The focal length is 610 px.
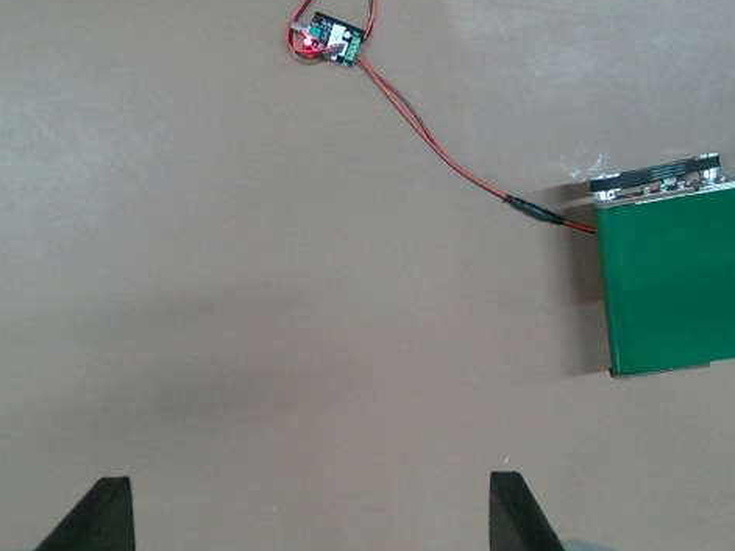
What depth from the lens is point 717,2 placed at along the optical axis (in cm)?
53.7

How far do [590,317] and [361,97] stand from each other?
0.31 m

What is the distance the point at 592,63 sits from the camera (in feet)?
1.80

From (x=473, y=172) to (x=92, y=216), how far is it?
1.224 feet

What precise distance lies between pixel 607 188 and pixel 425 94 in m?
0.18

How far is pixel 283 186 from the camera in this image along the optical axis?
0.58 m

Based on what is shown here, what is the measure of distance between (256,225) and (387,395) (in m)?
0.21

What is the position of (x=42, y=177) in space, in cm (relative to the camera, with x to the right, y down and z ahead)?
(-31.8, -9.6, 58.0)

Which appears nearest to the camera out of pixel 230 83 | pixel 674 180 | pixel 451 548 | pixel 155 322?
pixel 674 180

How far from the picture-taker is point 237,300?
23.63 inches

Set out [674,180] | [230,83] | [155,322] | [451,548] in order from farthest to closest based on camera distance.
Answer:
[451,548] > [155,322] > [230,83] > [674,180]

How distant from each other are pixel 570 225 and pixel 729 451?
289 millimetres

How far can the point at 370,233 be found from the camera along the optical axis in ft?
1.92

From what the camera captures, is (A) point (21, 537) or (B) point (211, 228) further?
(A) point (21, 537)

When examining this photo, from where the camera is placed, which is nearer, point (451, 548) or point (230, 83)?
point (230, 83)

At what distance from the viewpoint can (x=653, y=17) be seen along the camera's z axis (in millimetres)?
541

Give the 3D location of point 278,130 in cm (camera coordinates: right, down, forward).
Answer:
(-8.4, -13.7, 56.7)

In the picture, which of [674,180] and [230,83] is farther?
[230,83]

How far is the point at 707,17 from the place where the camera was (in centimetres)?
54.0

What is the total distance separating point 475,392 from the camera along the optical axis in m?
0.61

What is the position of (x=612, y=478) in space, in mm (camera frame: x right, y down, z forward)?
(251, 208, 629)

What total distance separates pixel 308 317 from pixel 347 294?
0.05 metres

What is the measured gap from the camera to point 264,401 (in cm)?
62.0
